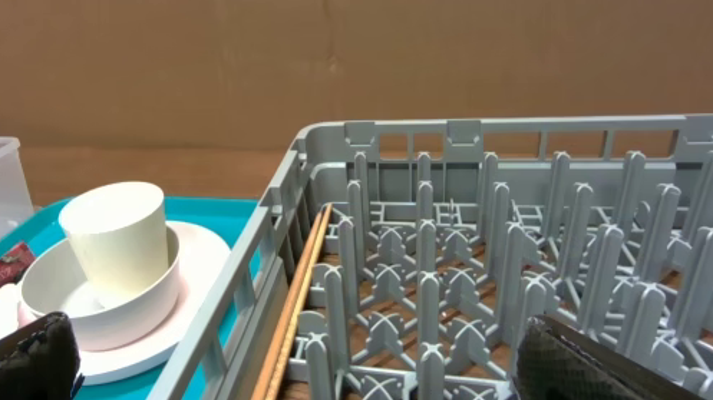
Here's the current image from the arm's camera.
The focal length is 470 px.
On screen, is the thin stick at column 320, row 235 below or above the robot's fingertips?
above
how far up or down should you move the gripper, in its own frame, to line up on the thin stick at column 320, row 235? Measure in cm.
15.4 down
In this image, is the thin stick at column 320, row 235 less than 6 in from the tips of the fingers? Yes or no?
no
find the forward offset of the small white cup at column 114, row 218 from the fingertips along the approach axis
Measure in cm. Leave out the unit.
22.2
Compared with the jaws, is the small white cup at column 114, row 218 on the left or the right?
left
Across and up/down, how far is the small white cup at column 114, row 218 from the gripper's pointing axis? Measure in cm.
13.5 to the left; 10.4 down
